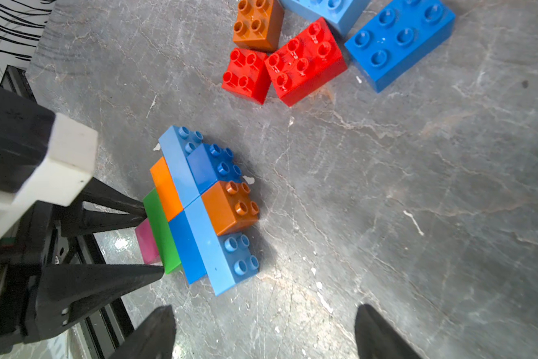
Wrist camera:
1. If you slide a card upward over the picture from the bottom, which of the orange square brick at (259, 23) or the green brick at (154, 209) disappears later?
the orange square brick
2. Zoomed in at the bottom of this image and scrolling up, which of the green brick at (154, 209) or the orange square brick at (259, 23) comes into view first?
the green brick
